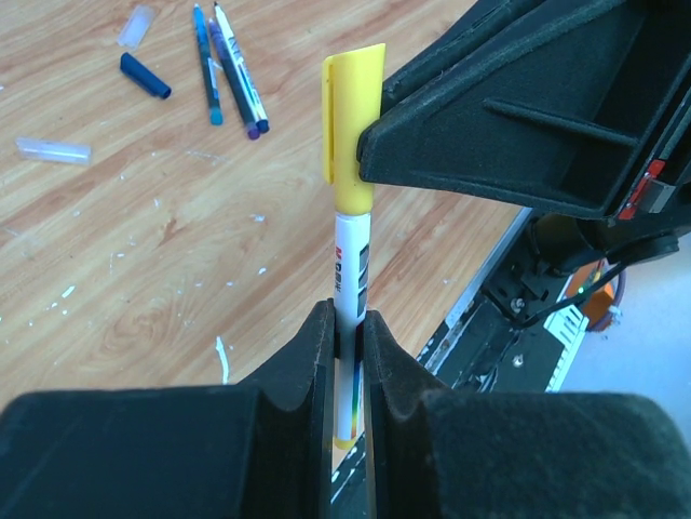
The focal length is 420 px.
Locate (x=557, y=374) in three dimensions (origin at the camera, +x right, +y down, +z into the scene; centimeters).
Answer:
(19.4, 10.5, 39.4)

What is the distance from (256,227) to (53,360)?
157 mm

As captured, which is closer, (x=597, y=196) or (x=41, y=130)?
(x=597, y=196)

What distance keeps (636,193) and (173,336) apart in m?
0.268

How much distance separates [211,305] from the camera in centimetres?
29.7

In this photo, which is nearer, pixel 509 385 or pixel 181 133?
pixel 181 133

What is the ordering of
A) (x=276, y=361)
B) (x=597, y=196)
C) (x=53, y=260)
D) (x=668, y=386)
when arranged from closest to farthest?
(x=276, y=361) < (x=597, y=196) < (x=53, y=260) < (x=668, y=386)

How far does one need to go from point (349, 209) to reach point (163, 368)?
0.219m

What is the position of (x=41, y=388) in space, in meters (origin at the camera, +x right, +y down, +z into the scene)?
(-0.183, 0.074, 0.246)

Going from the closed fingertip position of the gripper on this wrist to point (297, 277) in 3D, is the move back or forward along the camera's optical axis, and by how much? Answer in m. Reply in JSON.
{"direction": "forward", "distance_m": 0.180}

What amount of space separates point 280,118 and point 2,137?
0.198 metres

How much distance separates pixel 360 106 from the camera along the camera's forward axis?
0.098 meters

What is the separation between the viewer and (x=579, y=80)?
11.6cm

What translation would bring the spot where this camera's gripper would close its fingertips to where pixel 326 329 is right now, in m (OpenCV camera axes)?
(-0.006, 0.000, -0.031)

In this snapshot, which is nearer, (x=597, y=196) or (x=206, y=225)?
(x=597, y=196)

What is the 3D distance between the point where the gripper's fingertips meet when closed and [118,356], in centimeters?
19.3

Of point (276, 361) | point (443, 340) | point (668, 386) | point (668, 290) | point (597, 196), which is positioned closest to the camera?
point (276, 361)

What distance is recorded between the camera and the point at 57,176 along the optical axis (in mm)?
285

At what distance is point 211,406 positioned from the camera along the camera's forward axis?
1.42 inches

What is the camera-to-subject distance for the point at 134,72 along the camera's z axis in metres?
0.321

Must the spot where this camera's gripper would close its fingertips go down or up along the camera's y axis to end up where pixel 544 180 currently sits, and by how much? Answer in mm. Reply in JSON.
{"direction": "up", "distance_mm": 44}

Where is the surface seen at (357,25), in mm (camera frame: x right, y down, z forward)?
(6, -251, 442)

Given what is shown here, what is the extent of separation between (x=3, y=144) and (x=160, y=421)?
341 millimetres

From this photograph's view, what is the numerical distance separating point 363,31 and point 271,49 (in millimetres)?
111

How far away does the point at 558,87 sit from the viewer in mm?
114

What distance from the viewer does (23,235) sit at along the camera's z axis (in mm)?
266

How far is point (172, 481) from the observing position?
0.030m
